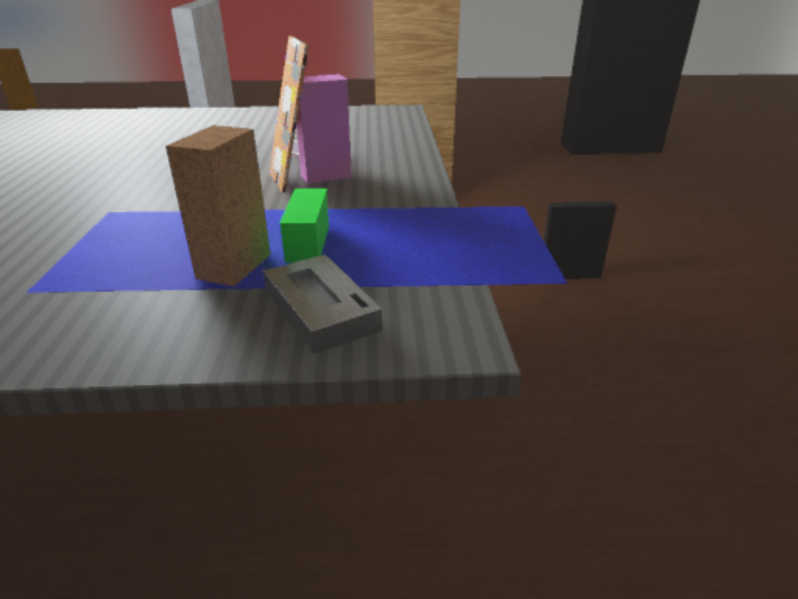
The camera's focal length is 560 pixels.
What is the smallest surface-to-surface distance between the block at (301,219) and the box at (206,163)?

about 2.0 cm

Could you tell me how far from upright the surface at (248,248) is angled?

about 0°

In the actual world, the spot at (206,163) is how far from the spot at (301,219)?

about 13.4 cm

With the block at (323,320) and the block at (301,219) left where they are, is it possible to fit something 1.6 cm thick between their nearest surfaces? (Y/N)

Y

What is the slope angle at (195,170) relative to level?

about 90°

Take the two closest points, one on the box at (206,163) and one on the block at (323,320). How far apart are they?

about 3.9 cm

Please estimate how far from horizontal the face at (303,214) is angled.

about 0°

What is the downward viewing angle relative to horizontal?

about 32°

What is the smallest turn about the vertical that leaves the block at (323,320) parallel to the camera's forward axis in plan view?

about 31°

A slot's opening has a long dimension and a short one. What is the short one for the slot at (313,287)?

about 2.8 cm

